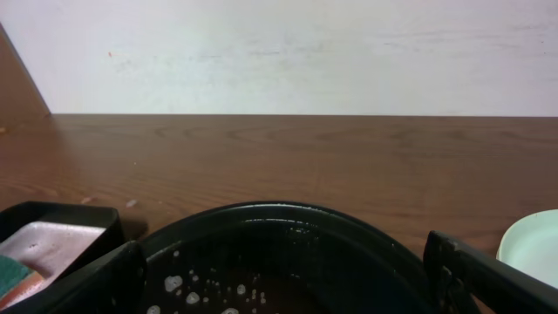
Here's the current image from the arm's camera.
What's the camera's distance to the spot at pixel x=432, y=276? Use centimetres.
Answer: 9.1 centimetres.
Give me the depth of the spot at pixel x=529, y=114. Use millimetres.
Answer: 503 millimetres.
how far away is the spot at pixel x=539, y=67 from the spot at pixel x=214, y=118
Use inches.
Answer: 24.9 inches.
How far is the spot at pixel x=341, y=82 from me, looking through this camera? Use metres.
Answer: 0.574 metres.
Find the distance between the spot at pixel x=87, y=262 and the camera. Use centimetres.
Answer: 28.1 centimetres.
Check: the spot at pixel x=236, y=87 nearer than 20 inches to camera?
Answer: No.
